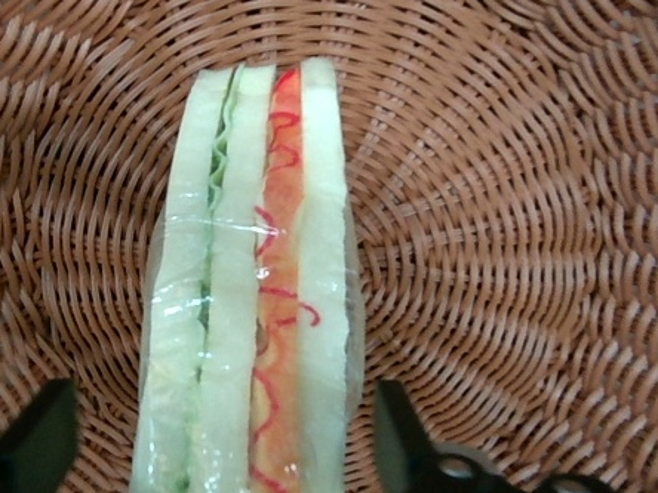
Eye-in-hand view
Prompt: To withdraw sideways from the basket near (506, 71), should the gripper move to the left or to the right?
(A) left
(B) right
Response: A

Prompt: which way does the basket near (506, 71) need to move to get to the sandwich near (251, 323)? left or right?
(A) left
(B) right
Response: A

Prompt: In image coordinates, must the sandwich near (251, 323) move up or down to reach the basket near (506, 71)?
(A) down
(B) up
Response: B

